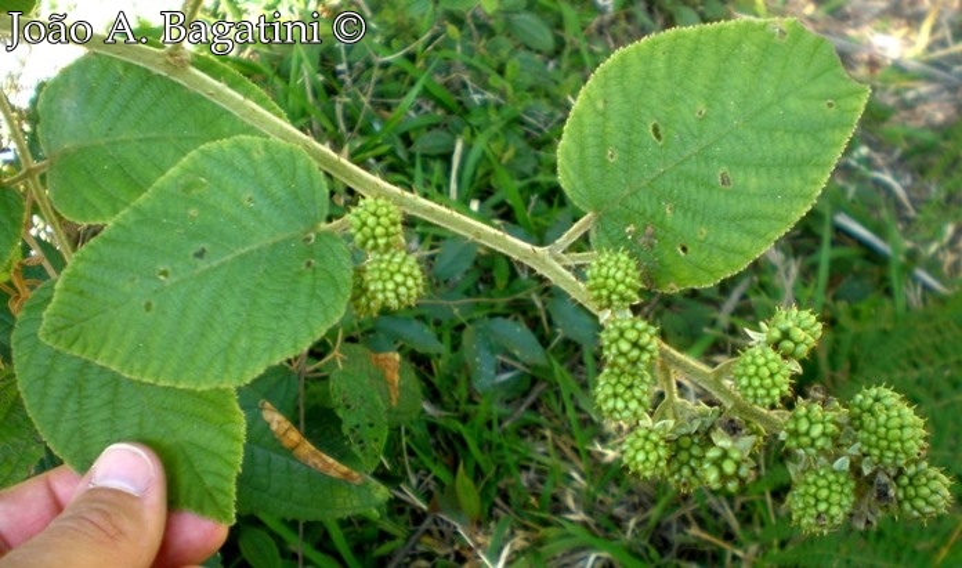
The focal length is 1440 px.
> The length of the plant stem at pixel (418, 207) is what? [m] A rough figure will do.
0.18 m
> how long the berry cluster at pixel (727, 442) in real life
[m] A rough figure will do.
0.09 m
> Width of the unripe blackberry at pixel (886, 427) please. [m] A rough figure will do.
0.02 m
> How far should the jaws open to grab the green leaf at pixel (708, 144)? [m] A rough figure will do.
0.06 m
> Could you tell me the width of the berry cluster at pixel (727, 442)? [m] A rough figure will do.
0.04 m
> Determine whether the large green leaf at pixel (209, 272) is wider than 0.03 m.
Yes
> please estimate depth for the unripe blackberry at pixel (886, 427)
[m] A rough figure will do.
0.32 m
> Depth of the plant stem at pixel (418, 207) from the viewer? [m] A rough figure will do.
0.33 m
